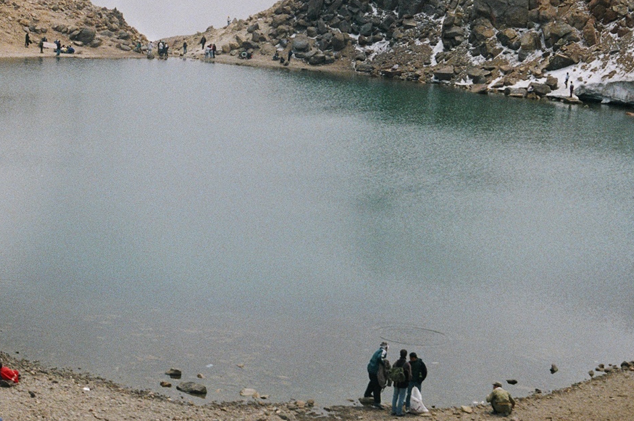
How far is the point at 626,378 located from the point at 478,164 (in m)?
39.5

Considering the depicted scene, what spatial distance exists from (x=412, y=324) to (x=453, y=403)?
21.0ft

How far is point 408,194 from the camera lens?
191 feet

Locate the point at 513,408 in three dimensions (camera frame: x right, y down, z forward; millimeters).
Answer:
(5846, 5911, 29261)

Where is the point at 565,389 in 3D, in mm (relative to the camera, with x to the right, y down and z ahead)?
(7993, 5749, 31666)

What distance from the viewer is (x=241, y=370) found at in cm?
3157

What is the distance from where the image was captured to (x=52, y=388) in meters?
27.7

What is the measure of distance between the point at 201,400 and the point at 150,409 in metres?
2.12

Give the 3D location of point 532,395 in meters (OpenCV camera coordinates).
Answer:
(6.83, 5.88, 31.15)

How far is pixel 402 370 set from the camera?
1126 inches

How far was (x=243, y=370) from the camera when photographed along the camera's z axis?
31585 millimetres

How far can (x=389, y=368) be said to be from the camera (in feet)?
97.5

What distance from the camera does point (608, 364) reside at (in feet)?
111

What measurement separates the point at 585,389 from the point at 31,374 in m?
17.3

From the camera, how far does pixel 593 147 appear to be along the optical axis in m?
80.7

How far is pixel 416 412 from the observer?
29056 millimetres

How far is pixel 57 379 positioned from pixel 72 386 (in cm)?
74

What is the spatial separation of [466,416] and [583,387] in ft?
16.5
